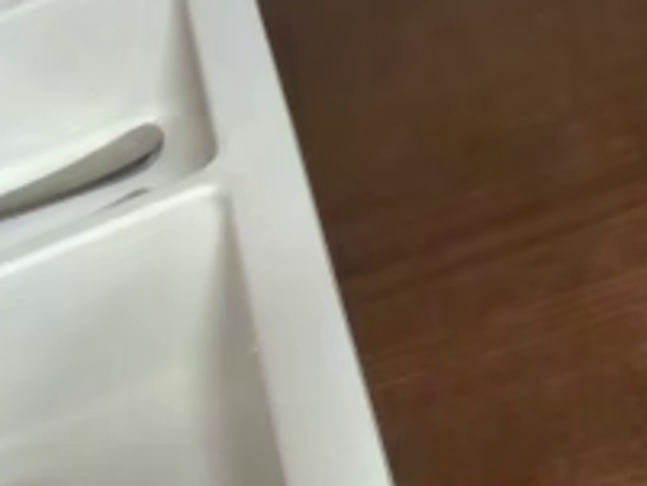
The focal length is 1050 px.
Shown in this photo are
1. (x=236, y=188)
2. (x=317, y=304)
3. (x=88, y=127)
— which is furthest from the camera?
(x=88, y=127)

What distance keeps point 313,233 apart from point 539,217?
78 millimetres

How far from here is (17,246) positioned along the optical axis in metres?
0.246

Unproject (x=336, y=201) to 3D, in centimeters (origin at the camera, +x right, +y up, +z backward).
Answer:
(0.4, 1.1, -29.2)

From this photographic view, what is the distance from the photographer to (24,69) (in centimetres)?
32.2

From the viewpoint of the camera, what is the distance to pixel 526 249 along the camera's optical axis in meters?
0.260

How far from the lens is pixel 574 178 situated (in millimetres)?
269

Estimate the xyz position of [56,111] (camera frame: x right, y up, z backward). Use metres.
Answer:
(-0.081, 0.040, -0.332)

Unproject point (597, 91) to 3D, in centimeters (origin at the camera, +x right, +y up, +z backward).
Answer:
(7.7, 4.2, -28.6)

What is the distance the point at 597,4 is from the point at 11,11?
171 mm

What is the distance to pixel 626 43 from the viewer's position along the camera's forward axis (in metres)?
0.295

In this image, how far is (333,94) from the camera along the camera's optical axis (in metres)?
0.321

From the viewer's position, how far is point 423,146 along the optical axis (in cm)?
29.4

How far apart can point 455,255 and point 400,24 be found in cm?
9.8

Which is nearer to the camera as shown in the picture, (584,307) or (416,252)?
(584,307)

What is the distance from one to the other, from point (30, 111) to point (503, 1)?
149mm

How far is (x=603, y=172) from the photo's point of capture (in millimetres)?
267

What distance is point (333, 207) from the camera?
0.954 feet

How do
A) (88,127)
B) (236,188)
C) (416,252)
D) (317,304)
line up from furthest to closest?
1. (88,127)
2. (416,252)
3. (236,188)
4. (317,304)

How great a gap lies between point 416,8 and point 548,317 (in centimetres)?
13.0

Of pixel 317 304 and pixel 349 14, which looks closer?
pixel 317 304

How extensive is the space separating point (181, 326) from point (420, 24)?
0.130 m
